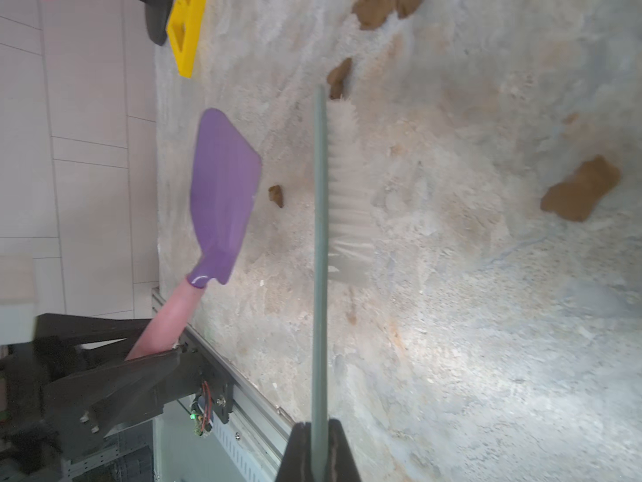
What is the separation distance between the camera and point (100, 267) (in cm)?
62.3

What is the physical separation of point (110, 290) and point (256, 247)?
49.6cm

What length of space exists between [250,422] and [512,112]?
15.96 inches

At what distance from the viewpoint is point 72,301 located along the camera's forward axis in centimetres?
59.9

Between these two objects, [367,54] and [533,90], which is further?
[367,54]

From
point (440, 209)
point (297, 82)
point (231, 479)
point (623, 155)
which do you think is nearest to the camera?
point (623, 155)

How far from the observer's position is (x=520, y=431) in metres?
0.157

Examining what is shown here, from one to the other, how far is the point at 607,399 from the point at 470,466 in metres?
0.085

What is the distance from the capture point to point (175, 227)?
1.847 feet

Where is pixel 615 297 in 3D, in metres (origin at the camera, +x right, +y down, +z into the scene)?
(0.130, 0.024, 0.132)

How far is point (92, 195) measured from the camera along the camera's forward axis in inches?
23.67

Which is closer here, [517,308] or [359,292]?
[517,308]

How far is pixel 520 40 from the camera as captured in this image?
0.524 ft

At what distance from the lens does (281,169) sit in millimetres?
312

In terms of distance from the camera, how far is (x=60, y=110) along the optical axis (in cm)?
55.7

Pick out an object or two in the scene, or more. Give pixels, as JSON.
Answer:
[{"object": "brush", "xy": [345, 191]}]

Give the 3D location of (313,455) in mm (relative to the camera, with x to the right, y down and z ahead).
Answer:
(-2, 52, 73)

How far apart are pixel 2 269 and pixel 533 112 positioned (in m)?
0.272
